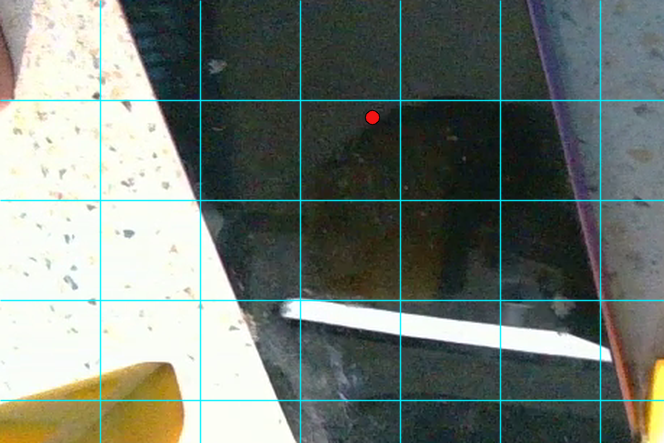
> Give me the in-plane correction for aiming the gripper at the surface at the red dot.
left by 1 cm / up by 4 cm
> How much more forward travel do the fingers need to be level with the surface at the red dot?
2 cm
